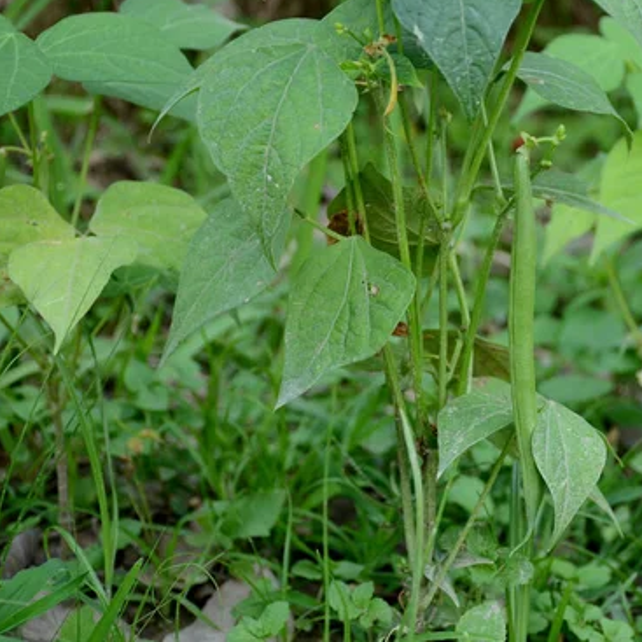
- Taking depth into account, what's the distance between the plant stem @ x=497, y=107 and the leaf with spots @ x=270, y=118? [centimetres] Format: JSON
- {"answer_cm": 10.1}
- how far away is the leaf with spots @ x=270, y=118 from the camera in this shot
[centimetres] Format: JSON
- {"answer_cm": 67.7}
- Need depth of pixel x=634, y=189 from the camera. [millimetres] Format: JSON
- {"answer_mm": 984}
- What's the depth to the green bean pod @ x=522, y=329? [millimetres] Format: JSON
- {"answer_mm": 707}
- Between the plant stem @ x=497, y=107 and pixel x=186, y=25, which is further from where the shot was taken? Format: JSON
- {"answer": "pixel x=186, y=25"}
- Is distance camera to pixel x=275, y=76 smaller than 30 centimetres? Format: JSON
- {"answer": false}
